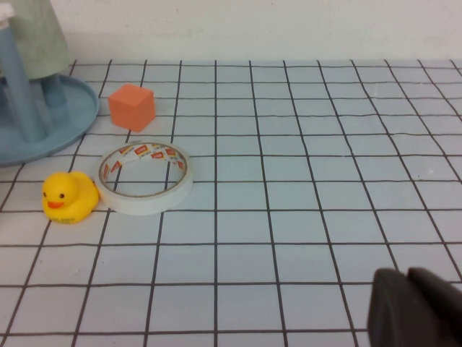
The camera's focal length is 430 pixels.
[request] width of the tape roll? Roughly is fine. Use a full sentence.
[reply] The breadth of the tape roll is about 0.09 metres.
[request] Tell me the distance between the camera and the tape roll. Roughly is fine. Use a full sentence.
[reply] The tape roll appears at a camera distance of 0.40 metres.
